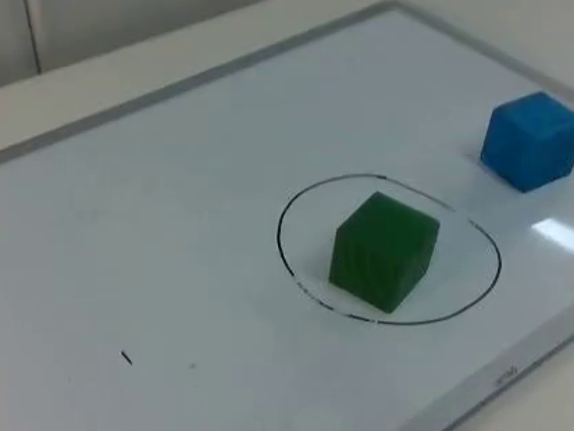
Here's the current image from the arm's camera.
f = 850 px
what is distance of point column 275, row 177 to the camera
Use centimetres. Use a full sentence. Point column 275, row 177 is at a depth of 65.7 cm.
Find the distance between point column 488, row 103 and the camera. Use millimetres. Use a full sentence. Point column 488, row 103 lies at roughly 749 mm from the camera.
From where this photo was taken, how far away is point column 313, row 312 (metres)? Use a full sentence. Measured from the camera, point column 313, row 312 is 0.550 m away.
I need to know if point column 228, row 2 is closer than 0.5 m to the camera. No
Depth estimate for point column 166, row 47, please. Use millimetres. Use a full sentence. From the viewpoint of this photo, point column 166, row 47 is 809 mm away.
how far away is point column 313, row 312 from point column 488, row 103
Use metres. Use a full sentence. Point column 488, row 103 and point column 313, row 312 sit about 0.298 m from each other.
